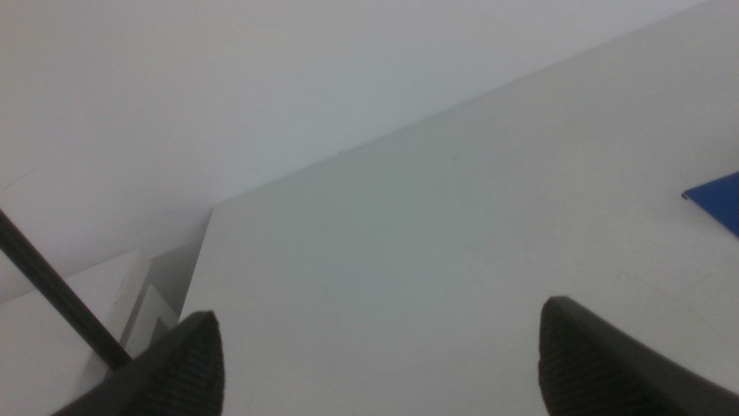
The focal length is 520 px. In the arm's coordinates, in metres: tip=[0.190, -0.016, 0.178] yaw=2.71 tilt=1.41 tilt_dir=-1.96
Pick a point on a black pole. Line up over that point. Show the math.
Black pole: at (16, 246)
Going straight down, the gripper lands: below the image
Error right in the image ≈ -0.298 m
Error up in the image ≈ 0.244 m
Image right, in the arm's axes = (cos(yaw), sin(yaw)) = (cos(2.71), sin(2.71)) = (-0.908, 0.418)
Image up, in the arm's axes = (-sin(yaw), cos(yaw)) = (-0.418, -0.908)
Move = error right × image right + error up × image up = -0.298 × (-0.908, 0.418) + 0.244 × (-0.418, -0.908) = (0.169, -0.346) m
Target = tip + move = (0.190, -0.016) + (0.169, -0.346) = (0.359, -0.362) m
Distance to move = √(0.169² + (-0.346)²) = 0.385 m
Lined up before the move (within 0.02 m)? 0.385 ≥ 0.02, so no
